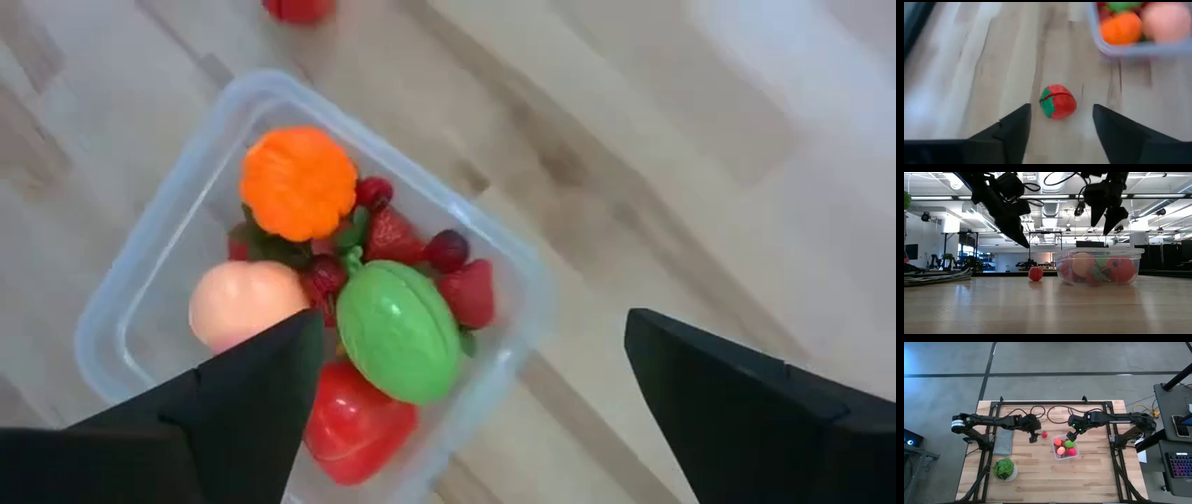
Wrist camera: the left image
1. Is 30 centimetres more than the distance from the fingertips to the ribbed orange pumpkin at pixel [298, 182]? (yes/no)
yes
